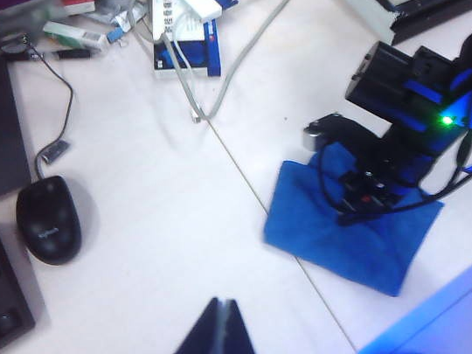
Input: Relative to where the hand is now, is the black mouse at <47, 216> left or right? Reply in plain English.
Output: To grasp the black mouse at <47, 216>, the jaws have to slide left.
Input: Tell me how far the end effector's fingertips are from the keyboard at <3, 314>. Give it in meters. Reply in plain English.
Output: The distance from the fingertips to the keyboard at <3, 314> is 0.425 m.
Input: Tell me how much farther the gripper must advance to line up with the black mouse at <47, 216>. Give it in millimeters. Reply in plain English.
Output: For the fingertips to be even with the black mouse at <47, 216>, the arm must advance 290 mm.
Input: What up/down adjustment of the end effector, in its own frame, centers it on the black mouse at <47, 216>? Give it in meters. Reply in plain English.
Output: The TCP, moving up or down in the gripper's frame to center on the black mouse at <47, 216>, needs to go 0.211 m down.
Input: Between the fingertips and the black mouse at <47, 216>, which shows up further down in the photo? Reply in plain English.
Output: In the photo, the fingertips appear further down.
